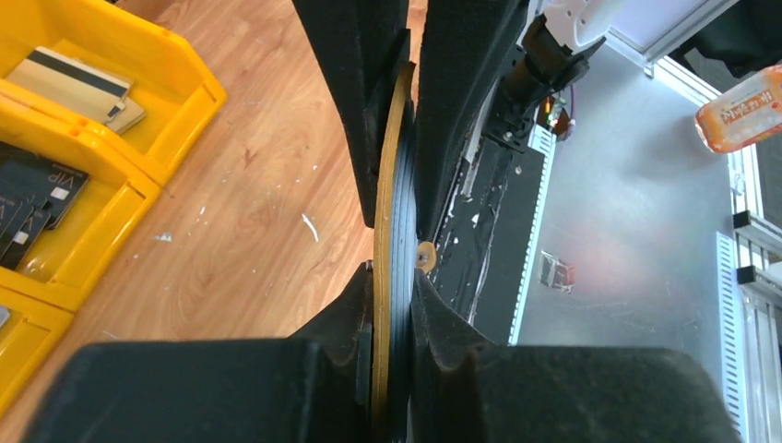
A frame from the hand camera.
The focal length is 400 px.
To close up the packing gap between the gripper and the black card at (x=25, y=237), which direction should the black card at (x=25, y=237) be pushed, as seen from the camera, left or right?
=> Right.
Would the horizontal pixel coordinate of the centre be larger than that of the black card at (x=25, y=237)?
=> Yes.
